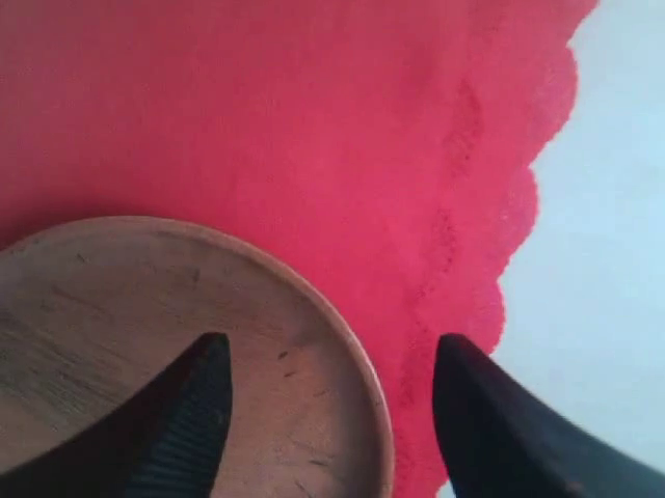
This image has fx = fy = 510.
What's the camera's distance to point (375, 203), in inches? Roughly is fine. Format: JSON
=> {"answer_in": 6}
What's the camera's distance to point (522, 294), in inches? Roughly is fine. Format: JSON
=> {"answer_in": 6}
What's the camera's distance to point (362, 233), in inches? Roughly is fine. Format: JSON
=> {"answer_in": 6}
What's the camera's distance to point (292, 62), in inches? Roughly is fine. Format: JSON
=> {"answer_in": 6}
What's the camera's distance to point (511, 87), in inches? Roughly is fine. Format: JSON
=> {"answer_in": 6}
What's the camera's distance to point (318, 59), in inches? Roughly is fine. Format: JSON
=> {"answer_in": 6}
